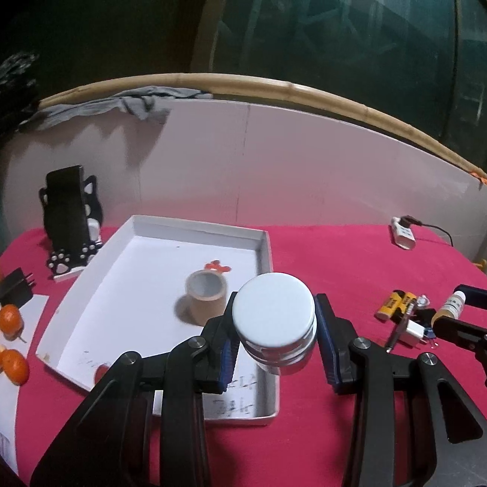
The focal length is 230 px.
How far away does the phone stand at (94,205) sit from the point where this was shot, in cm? roughly 30.2 cm
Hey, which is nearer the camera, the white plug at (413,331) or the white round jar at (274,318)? the white round jar
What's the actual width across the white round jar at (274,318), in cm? roughly 3.0 cm
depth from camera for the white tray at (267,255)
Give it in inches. roughly 13.7 in
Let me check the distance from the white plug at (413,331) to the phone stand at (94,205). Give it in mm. roughly 537 mm
